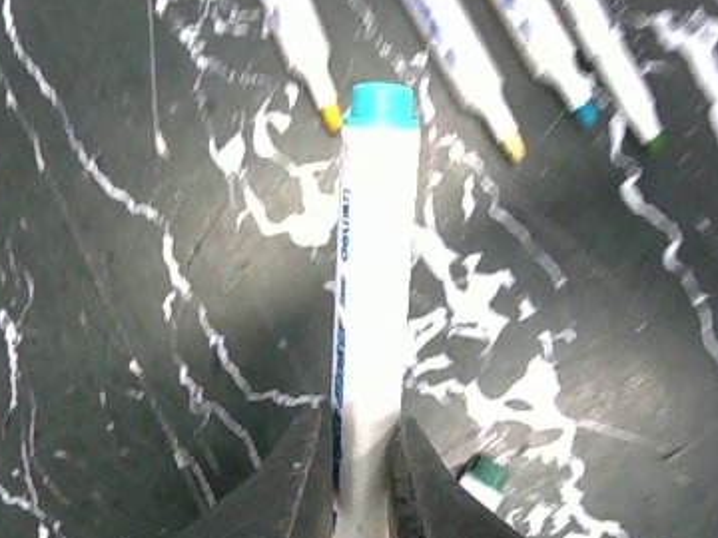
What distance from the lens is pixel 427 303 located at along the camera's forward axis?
22.9 centimetres

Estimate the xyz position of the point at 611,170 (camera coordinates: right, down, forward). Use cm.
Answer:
(7.5, -2.9, 23.5)

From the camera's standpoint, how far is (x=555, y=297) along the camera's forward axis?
0.233 m

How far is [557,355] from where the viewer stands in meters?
0.232

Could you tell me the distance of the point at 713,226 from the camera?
238 mm

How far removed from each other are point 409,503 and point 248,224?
0.461ft

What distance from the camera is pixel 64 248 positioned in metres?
0.220

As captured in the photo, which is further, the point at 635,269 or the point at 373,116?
the point at 635,269

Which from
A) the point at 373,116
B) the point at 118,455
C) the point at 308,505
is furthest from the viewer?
the point at 118,455

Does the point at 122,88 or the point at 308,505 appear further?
the point at 122,88

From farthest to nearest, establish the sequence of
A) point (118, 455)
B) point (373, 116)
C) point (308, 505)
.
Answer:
1. point (118, 455)
2. point (373, 116)
3. point (308, 505)

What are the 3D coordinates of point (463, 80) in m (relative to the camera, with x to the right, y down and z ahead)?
(0.030, -0.053, 0.225)

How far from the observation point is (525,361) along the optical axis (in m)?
0.231

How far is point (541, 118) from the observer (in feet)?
0.767

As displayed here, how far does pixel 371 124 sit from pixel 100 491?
147mm

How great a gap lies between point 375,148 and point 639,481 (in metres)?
0.160

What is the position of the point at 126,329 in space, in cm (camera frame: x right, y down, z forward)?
(-6.5, 1.7, 22.1)

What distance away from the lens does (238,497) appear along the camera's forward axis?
0.098 meters

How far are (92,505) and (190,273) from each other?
0.235 feet

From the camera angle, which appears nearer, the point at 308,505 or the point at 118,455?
the point at 308,505

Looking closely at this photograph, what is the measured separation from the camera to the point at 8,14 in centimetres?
22.1

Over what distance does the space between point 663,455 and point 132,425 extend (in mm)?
159
